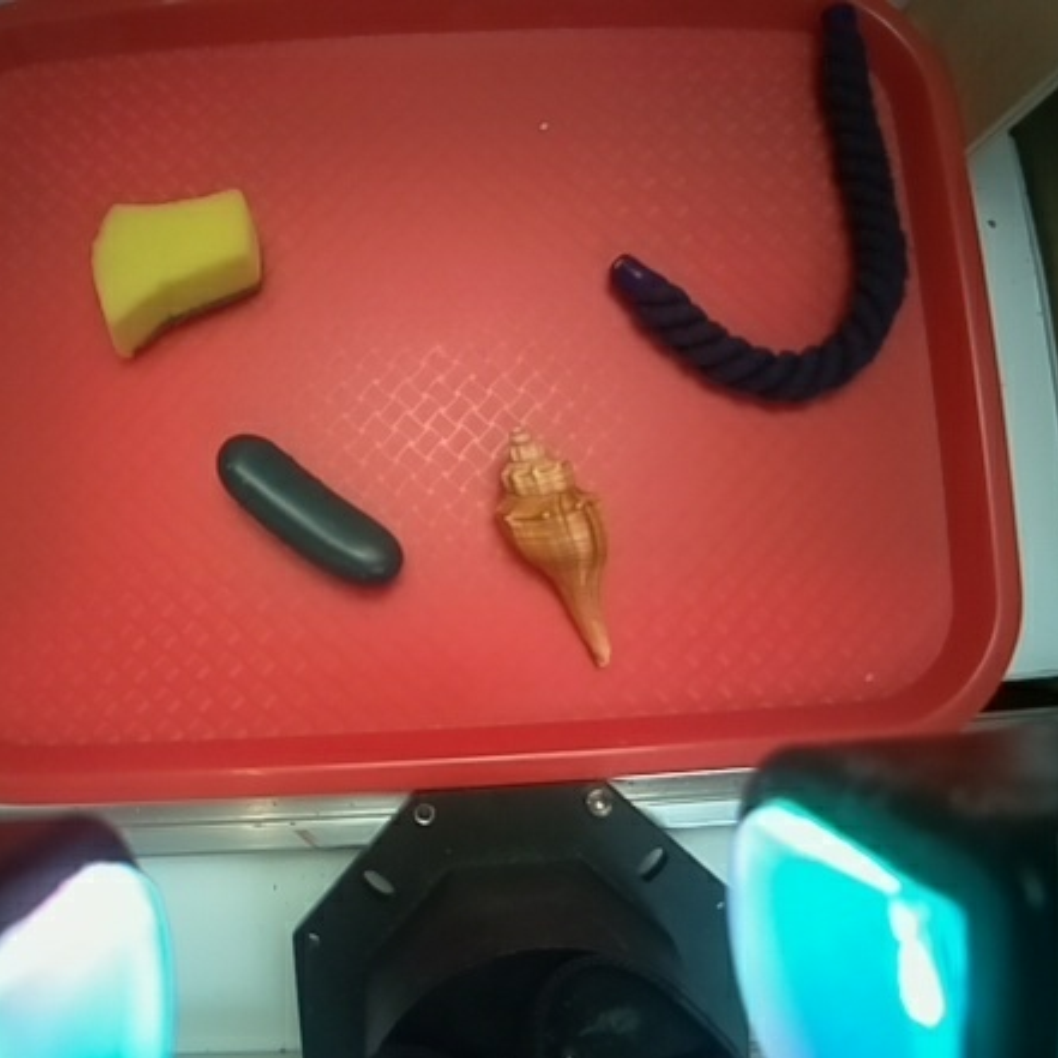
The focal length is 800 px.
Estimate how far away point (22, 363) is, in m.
0.275
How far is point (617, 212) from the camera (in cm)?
28.5
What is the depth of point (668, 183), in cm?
28.6
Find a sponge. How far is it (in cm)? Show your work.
Location: (171, 265)
Opposite edges: (96, 289), (258, 235)
Apparent size = √((258 - 96)² + (289 - 235)²) = 171 px
Real size ≈ 5.8 cm
Depth = focal length × real size / apparent size = 800 × 5.8 / 171 = 27.1 cm
